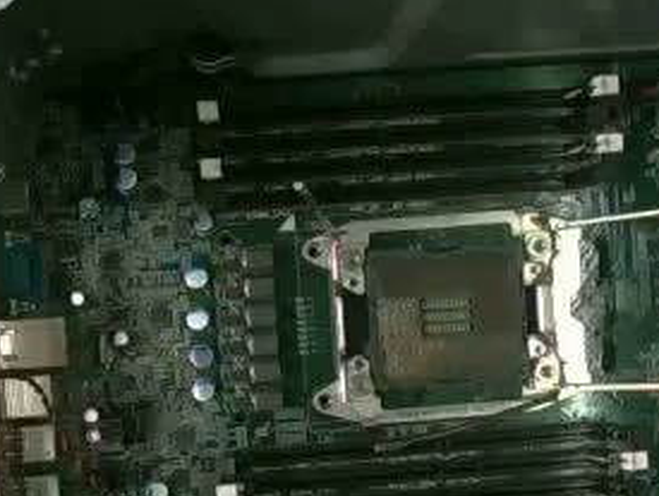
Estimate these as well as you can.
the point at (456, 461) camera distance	35.3 centimetres
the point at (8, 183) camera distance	32.3 centimetres
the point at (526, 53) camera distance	36.3 centimetres
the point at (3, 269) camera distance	32.9 centimetres
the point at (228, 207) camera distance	35.2 centimetres
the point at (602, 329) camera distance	36.4 centimetres
